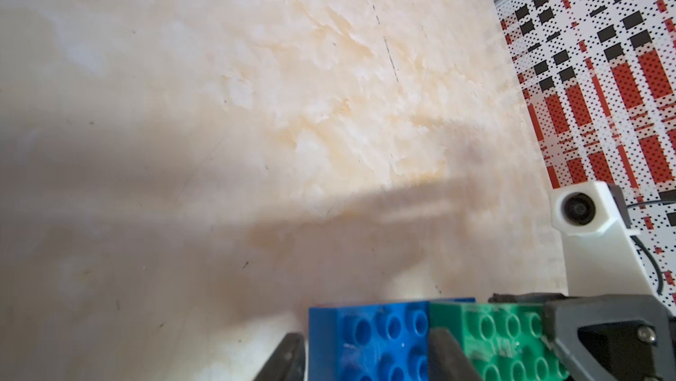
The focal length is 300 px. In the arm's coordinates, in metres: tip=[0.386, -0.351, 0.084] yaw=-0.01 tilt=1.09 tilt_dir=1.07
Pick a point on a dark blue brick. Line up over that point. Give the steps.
Dark blue brick: pixel (368, 361)
Going straight down, the gripper lands at: (340, 344)
Offset right in the image ≈ 0.012 m
Offset up in the image ≈ -0.005 m
Image right, in the arm's axes = (cos(yaw), sin(yaw)) = (cos(-0.01), sin(-0.01)) = (1.000, -0.010)
Image up, in the arm's axes = (-sin(yaw), cos(yaw)) = (0.010, 1.000)
Move = offset right × image right + offset up × image up = 0.012 × (1.000, -0.010) + (-0.005) × (0.010, 1.000) = (0.012, -0.005) m
Target = tip + move = (0.386, -0.351) + (0.012, -0.005) = (0.398, -0.356) m
Distance to move = √(0.012² + (-0.005)²) = 0.013 m
Lined up already (within 0.02 m)? 0.013 < 0.02, so yes
